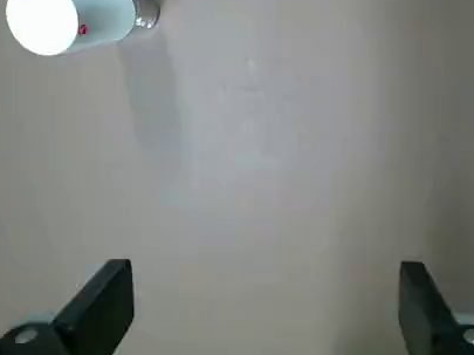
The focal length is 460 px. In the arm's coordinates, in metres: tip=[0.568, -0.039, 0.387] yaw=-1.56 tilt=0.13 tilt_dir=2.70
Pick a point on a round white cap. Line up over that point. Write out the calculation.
Round white cap: pixel (40, 11)
Spot straight below the gripper: (310, 83)
Gap right in the picture ≈ -0.202 m
Gap up in the picture ≈ 0.087 m
Picture right, in the arm's axes = (cos(yaw), sin(yaw)) = (cos(-1.56), sin(-1.56)) = (0.011, -1.000)
Picture up, in the arm's axes = (-sin(yaw), cos(yaw)) = (1.000, 0.011)
Move = gap right × picture right + gap up × picture up = -0.202 × (0.011, -1.000) + 0.087 × (1.000, 0.011) = (0.085, 0.203) m
Target = tip + move = (0.568, -0.039) + (0.085, 0.203) = (0.653, 0.164) m
Length of the move = √(0.085² + 0.203²) = 0.220 m
Lined up before the move (within 0.02 m)? 0.220 ≥ 0.02, so no
